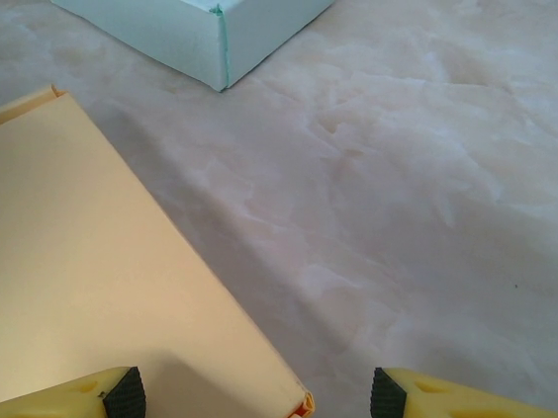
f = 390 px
**Question:** How far should you strafe to line up with the paper box at pixel (213, 40)?
**Answer:** 0.8 inches to the left.

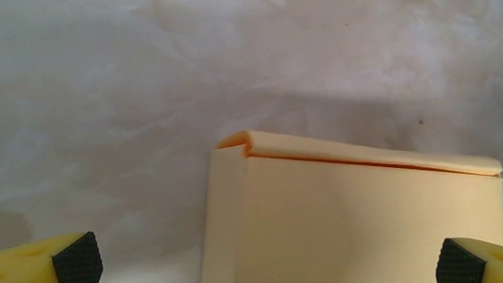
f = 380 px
**Question:** How far should you strafe to line up with the pale yellow paper box at pixel (326, 233)?
**Answer:** 0.6 inches to the right.

